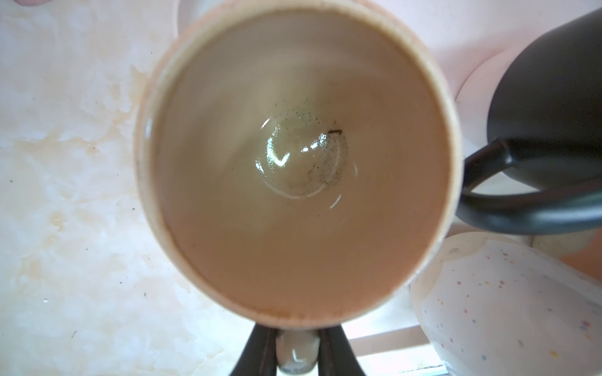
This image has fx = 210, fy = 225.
### Does the black mug at (530, 97) lie left or right of the jaws?
Right

### In camera terms, does the TCP go up or down to point at the black mug at (530, 97)?
Up

### At what distance from the camera does the black mug at (530, 97) appear?
Roughly 9.2 centimetres

